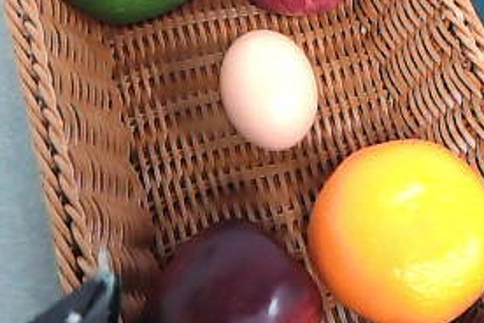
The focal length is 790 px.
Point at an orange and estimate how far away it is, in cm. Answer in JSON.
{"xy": [404, 225], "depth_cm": 30.2}
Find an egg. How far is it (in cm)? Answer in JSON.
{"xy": [267, 81], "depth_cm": 35.0}
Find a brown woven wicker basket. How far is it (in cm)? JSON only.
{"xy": [146, 164], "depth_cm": 37.1}
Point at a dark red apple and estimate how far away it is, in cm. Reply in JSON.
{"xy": [235, 306], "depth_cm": 28.5}
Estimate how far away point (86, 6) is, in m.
0.37
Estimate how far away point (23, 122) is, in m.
0.39
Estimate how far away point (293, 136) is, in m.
0.35
